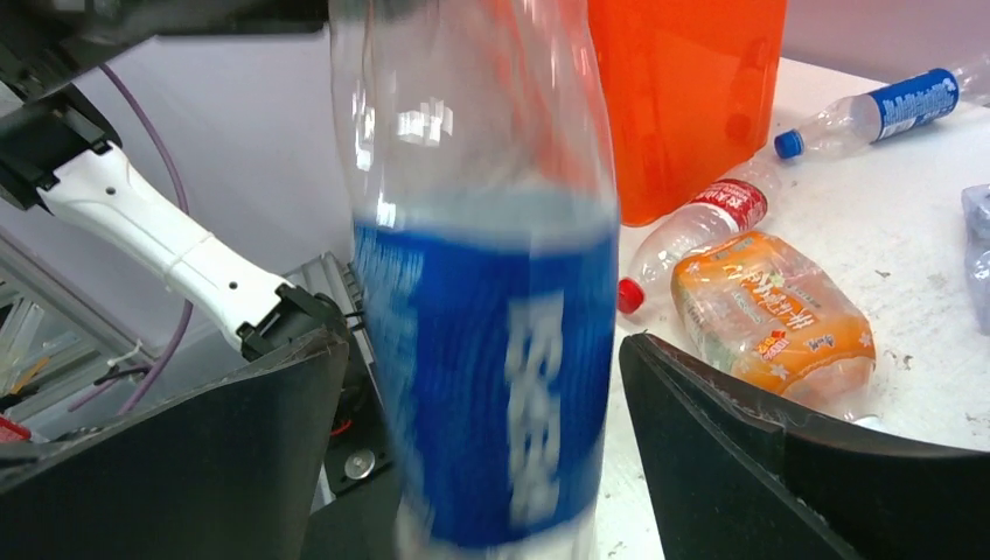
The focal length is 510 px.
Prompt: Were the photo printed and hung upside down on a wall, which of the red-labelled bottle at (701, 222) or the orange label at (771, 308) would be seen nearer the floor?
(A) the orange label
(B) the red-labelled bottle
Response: B

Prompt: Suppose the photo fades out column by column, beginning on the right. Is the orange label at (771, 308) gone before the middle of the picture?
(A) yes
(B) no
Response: A

